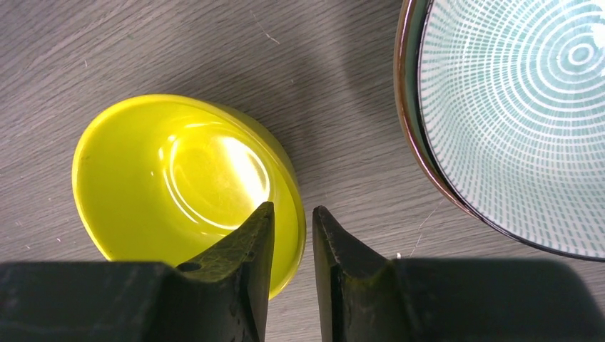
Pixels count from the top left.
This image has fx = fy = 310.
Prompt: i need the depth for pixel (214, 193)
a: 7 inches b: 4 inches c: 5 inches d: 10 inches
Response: a: 7 inches

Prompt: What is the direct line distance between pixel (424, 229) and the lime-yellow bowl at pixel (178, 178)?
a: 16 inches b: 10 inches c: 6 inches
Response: c: 6 inches

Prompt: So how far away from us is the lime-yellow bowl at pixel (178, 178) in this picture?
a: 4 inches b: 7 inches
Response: b: 7 inches

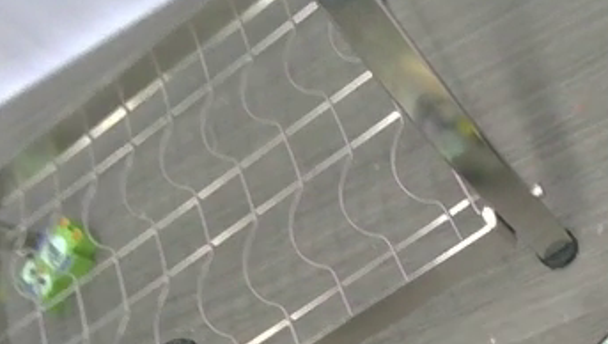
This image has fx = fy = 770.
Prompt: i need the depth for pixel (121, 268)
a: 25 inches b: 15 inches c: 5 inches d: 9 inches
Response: a: 25 inches

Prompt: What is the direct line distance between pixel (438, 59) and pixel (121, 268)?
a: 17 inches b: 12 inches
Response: b: 12 inches

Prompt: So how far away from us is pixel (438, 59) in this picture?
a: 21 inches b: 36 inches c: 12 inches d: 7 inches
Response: a: 21 inches

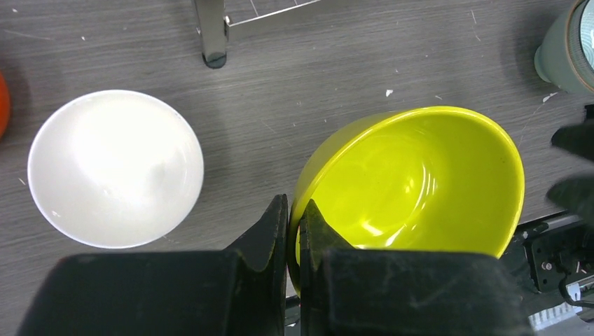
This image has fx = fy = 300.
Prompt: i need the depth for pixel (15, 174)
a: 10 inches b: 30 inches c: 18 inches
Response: a: 10 inches

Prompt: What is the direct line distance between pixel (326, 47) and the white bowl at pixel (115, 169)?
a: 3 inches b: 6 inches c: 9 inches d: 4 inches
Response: c: 9 inches

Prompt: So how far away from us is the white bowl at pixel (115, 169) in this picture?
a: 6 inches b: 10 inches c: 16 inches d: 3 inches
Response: b: 10 inches

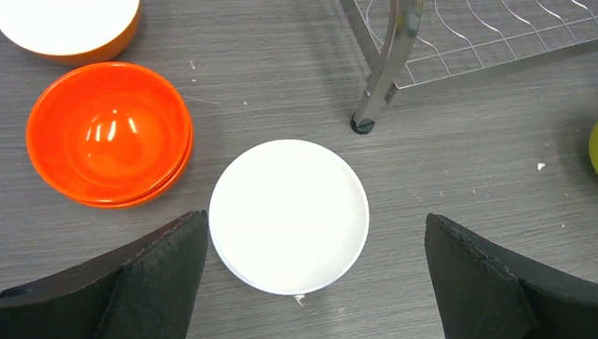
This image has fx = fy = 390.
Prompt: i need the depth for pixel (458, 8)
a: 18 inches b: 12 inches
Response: a: 18 inches

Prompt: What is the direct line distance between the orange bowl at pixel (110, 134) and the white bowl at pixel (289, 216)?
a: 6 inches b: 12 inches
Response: a: 6 inches

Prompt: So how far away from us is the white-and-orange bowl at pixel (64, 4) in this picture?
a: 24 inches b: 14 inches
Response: b: 14 inches

